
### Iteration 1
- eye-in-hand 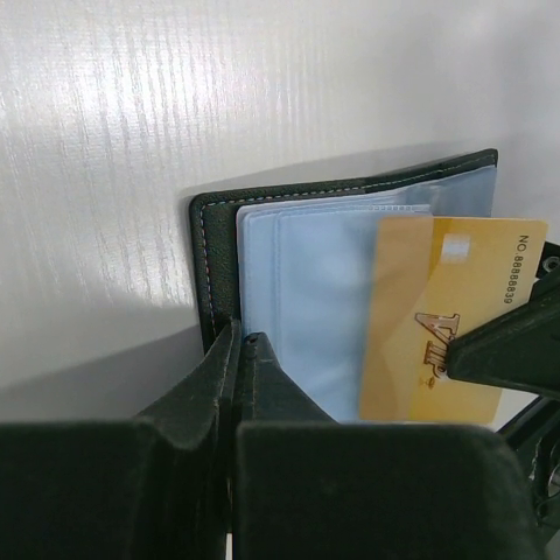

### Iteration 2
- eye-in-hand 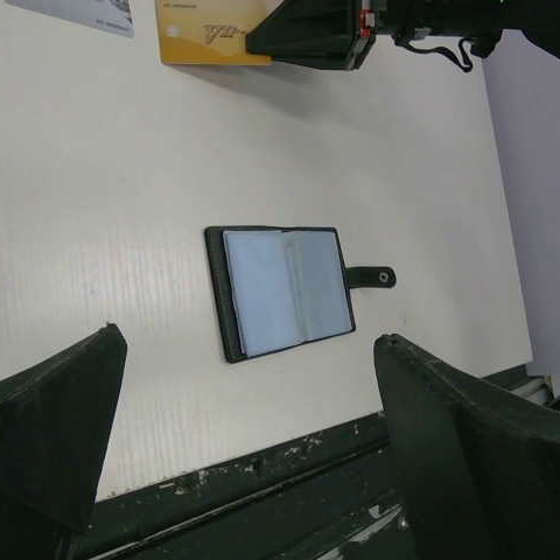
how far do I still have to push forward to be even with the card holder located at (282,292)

Around 157 millimeters to go.

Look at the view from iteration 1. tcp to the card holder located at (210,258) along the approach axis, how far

Roughly 14 millimeters ahead of the tips.

